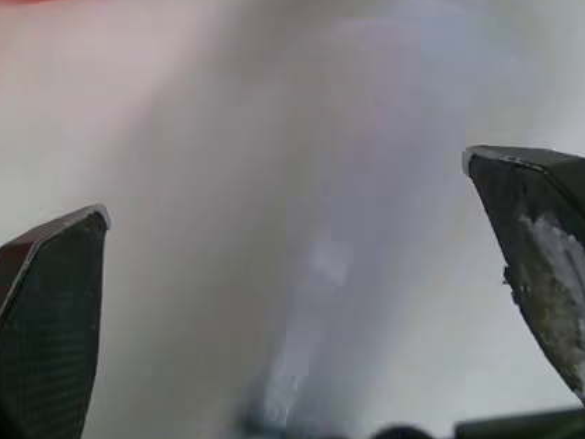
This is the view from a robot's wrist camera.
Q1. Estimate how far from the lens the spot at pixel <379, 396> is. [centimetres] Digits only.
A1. 14.8

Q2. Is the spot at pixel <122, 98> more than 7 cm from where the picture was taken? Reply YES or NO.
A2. YES

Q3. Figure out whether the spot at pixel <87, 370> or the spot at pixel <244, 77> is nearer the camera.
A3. spot at pixel <87, 370>

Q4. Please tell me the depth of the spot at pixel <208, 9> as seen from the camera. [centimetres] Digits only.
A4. 16.3

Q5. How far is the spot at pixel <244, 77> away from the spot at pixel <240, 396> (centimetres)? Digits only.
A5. 8.9

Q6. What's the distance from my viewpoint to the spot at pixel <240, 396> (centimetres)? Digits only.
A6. 14.9

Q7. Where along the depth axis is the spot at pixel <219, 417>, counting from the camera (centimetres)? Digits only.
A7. 14.8

